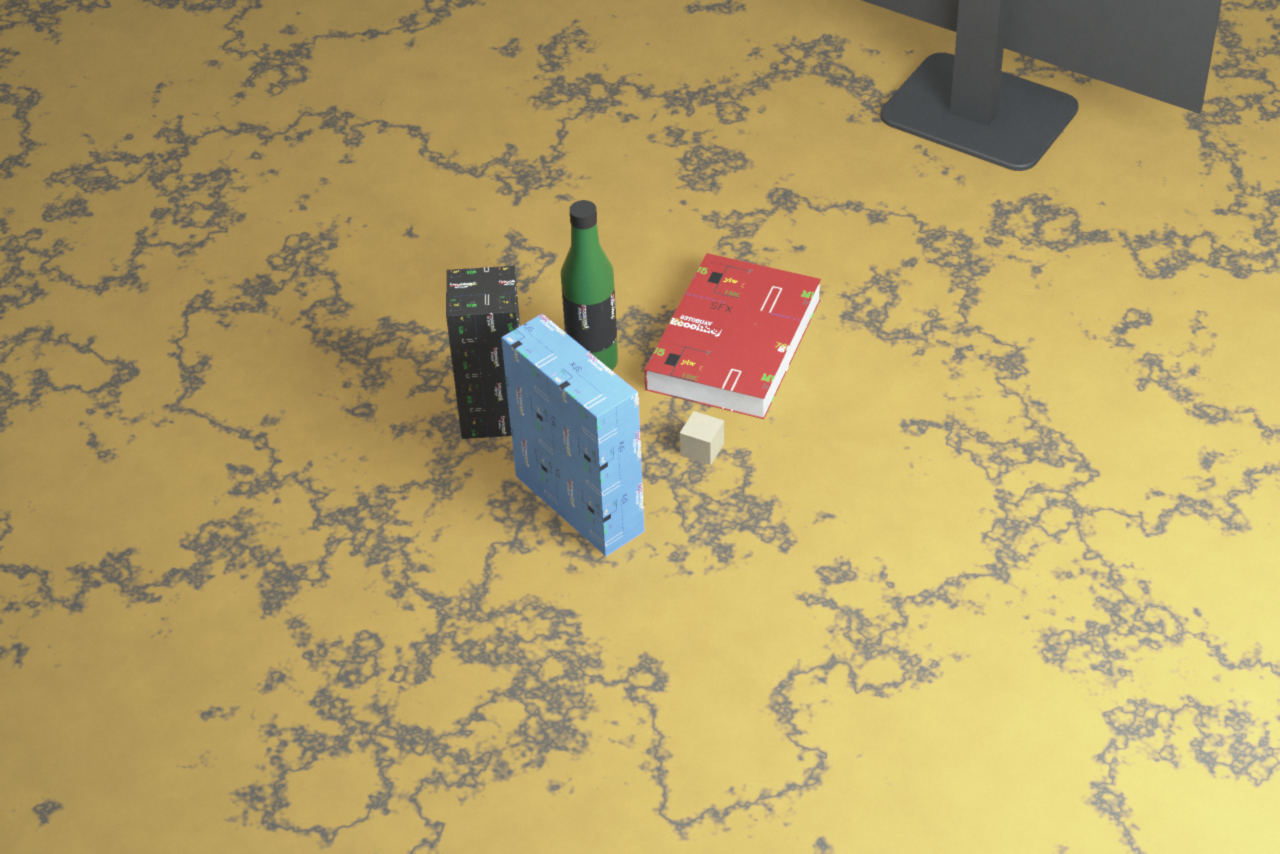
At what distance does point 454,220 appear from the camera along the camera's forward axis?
286.8cm

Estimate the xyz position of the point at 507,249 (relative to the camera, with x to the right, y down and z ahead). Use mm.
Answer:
(-163, -219, 2827)

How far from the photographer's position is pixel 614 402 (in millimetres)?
2332

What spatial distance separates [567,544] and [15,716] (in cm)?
60.2

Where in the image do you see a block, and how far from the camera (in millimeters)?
[702, 438], 2541 millimeters

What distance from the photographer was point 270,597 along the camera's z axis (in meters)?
2.449

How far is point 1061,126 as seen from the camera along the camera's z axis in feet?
9.655

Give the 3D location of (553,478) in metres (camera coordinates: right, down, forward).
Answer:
(-0.093, 0.056, 2.480)

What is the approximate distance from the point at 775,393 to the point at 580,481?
317 millimetres

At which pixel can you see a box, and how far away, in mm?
(480, 345), 2499 mm

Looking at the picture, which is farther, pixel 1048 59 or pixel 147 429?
pixel 1048 59

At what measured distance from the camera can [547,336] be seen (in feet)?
7.885

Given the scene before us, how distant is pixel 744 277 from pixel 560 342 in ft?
1.314

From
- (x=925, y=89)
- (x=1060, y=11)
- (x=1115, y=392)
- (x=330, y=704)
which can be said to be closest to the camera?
(x=330, y=704)

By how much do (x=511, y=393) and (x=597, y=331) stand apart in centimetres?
19.6

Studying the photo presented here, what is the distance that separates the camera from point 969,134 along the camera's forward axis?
293.8 cm

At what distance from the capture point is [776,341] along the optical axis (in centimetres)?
264.9

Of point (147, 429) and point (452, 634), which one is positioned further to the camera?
point (147, 429)

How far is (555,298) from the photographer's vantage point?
276.2 centimetres
